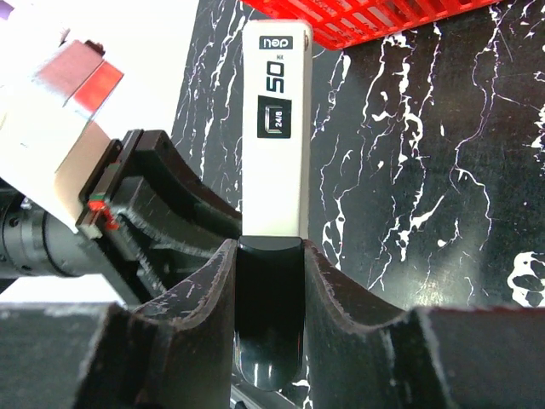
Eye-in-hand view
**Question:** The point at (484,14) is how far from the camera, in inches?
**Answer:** 10.7 in.

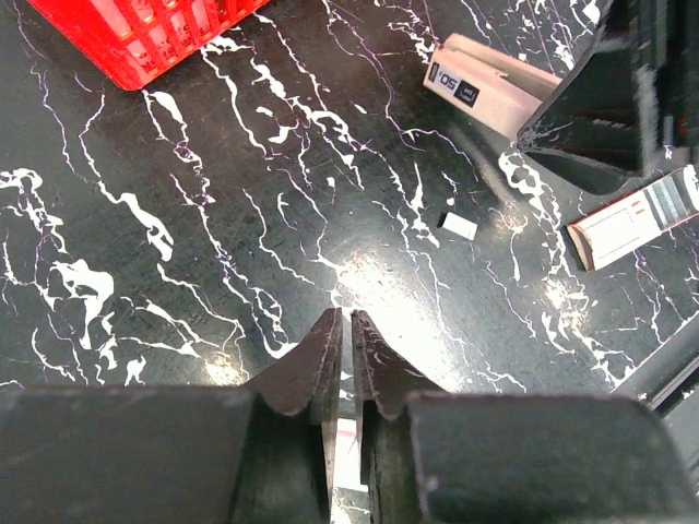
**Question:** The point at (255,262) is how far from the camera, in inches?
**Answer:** 11.5 in.

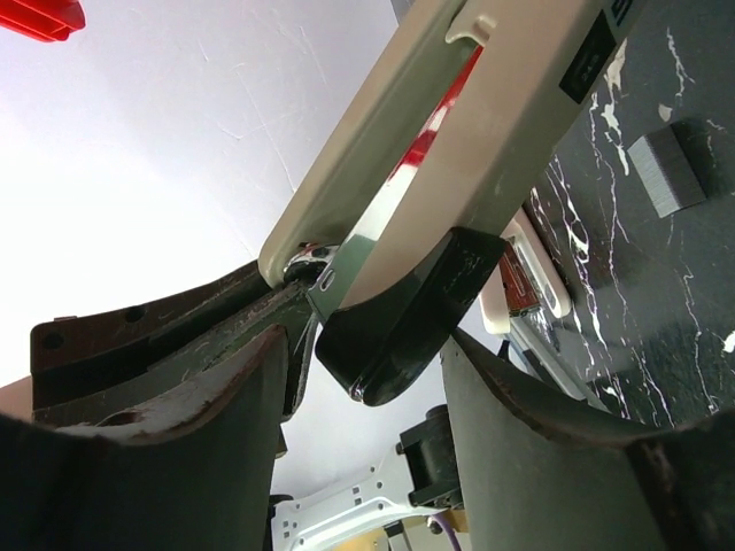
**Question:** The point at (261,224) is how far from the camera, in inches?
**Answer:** 26.2 in.

